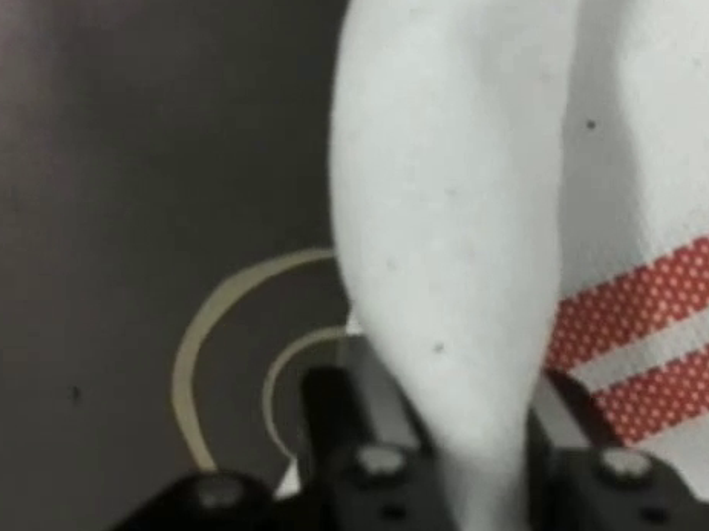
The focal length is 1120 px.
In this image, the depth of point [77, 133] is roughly 18.8 cm.
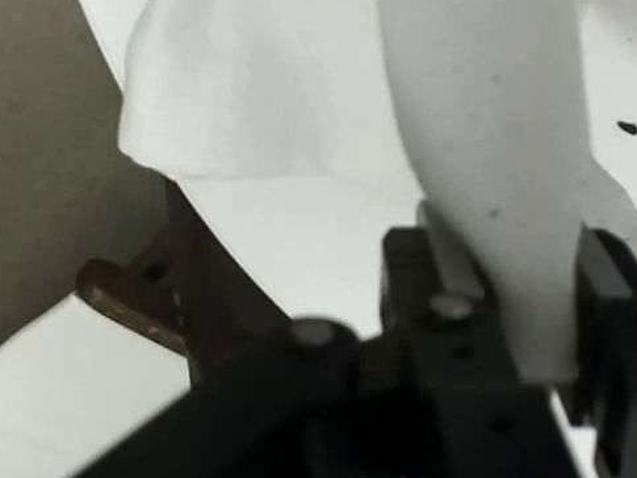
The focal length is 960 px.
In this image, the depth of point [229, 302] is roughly 88.8 cm.
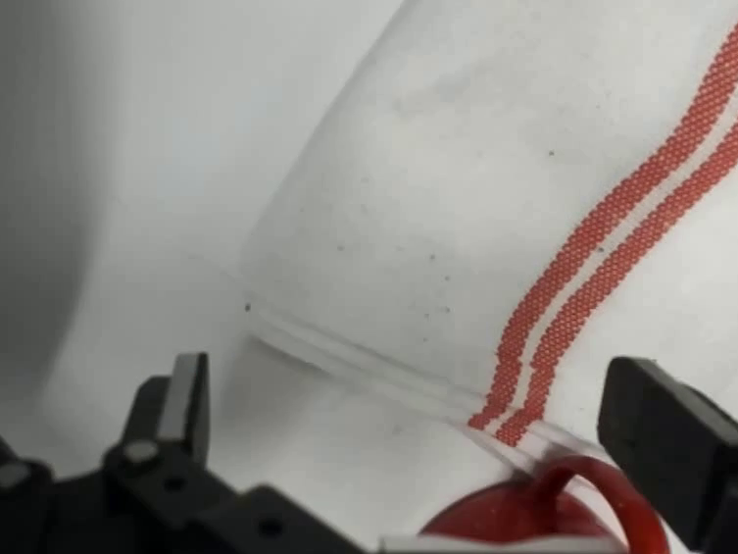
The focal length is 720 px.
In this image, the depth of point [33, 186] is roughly 18.1 cm.
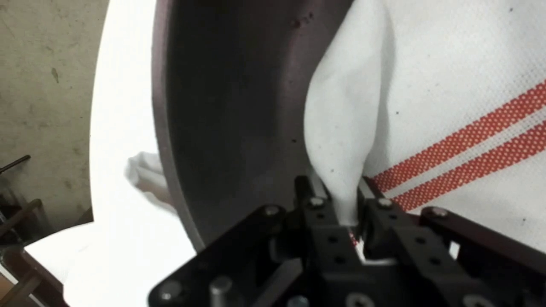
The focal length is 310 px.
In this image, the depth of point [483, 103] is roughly 13.9 cm.
